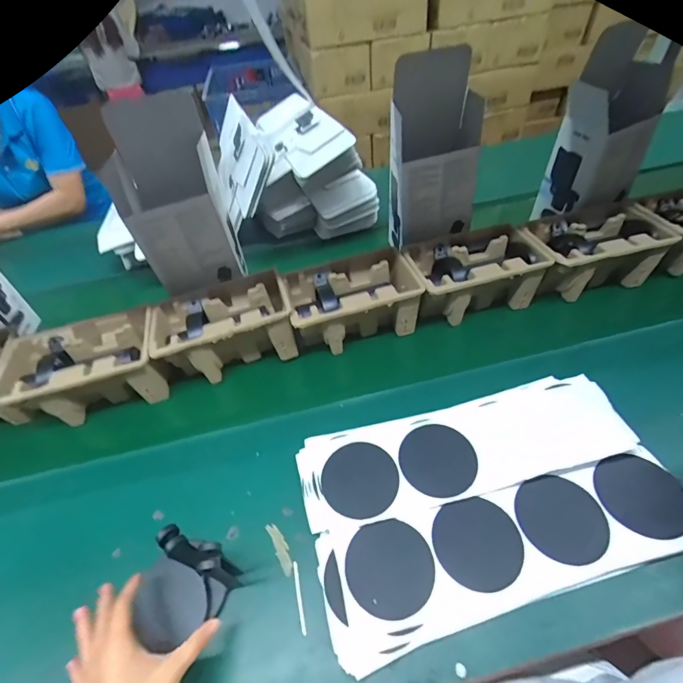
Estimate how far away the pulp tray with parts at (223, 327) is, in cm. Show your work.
Edges: (148, 354), (290, 309)
Real size ≈ 26.3 cm
Size in the image = sqrt((290 - 148)^2 + (354 - 309)^2) = 149 px
Focal length ≈ 370 px
Distance = focal length * real size / size in the image = 370 * 26.3 / 149 = 65.3 cm
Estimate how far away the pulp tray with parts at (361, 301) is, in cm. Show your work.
Edges: (290, 320), (423, 286)
Real size ≈ 25.1 cm
Size in the image = sqrt((423 - 290)^2 + (320 - 286)^2) = 137 px
Distance = focal length * real size / size in the image = 370 * 25.1 / 137 = 67.8 cm
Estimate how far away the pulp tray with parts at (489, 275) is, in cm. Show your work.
Edges: (422, 295), (554, 262)
Real size ≈ 25.4 cm
Size in the image = sqrt((554 - 422)^2 + (295 - 262)^2) = 136 px
Distance = focal length * real size / size in the image = 370 * 25.4 / 136 = 69.1 cm
